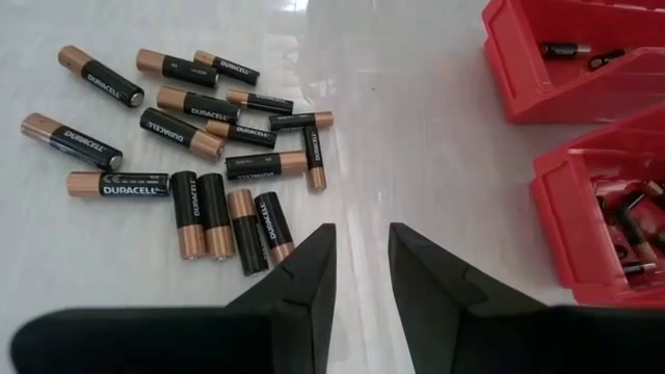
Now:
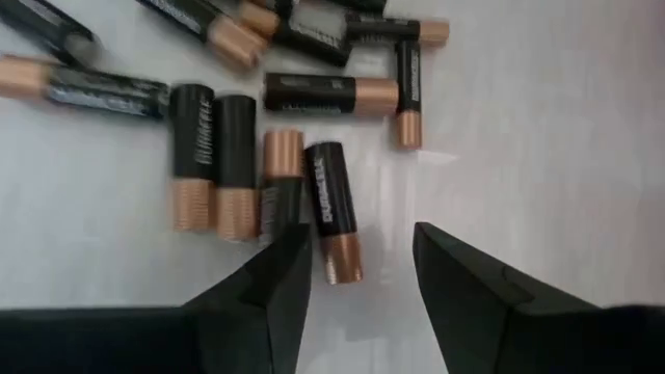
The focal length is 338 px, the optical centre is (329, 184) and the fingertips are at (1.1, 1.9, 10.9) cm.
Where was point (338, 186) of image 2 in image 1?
[277, 217]
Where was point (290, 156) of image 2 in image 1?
[245, 204]
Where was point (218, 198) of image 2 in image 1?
[208, 234]
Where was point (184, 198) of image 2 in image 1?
[187, 237]
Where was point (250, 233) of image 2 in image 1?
[231, 251]
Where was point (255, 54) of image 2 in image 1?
[218, 149]
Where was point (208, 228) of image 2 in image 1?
[204, 252]
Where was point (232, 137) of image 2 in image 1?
[211, 198]
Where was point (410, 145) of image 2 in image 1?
[319, 187]
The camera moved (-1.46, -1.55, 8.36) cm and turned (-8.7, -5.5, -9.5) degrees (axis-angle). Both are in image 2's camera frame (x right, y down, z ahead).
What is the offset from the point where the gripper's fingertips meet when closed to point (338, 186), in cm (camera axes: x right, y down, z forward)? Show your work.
Same point in image 1: (277, 217)
Lens distortion: small
With the camera's turn undone = (277, 217) rotated by (8.7, 5.5, 9.5) degrees = (309, 159)
Shift in x = 309 - 338 = -29 px
Pixels from centre = 309 - 329 = -20 px
Depth = (focal length × move right - pixels from centre × move ahead) / shift = (338 × (-1.46) - (-20) × 8.36) / (-29) = (-493.48 - (-167.2)) / (-29) = -326.28 / (-29) = 11.3 cm
Right of the camera = (x - centre x) × depth / focal length = (338 - 329) × 11.3 / 338 = 0.3 cm
Down from the camera = (y - centre y) × depth / focal length = (186 - 184) × 11.3 / 338 = 0.1 cm
From the fingertips = (right, down, depth) - fingertips = (0.3, 0.1, 11.3) - (1.1, 1.9, 10.9) = (-0.8, -1.8, 0.4) cm
Between the fingers? maybe
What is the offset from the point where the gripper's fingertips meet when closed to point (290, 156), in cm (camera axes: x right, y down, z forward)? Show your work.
Same point in image 1: (245, 204)
Lens distortion: small, but the parallax is too slight for a reliable depth
Estimated depth ≈ 11.2 cm
Right of the camera = (x - centre x) × depth / focal length = (290 - 329) × 11.2 / 338 = -1.3 cm
Down from the camera = (y - centre y) × depth / focal length = (156 - 184) × 11.2 / 338 = -0.9 cm
From the fingertips = (right, down, depth) - fingertips = (-1.3, -0.9, 11.2) - (1.1, 1.9, 10.9) = (-2.4, -2.8, 0.3) cm
Between the fingers? no
